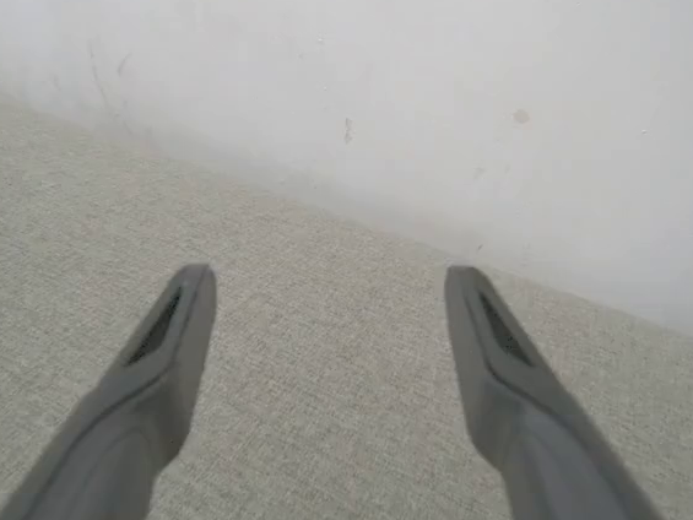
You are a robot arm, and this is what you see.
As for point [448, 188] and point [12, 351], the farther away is point [448, 188].
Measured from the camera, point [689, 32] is 32.6 cm away.
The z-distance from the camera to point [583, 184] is 40.0 cm.
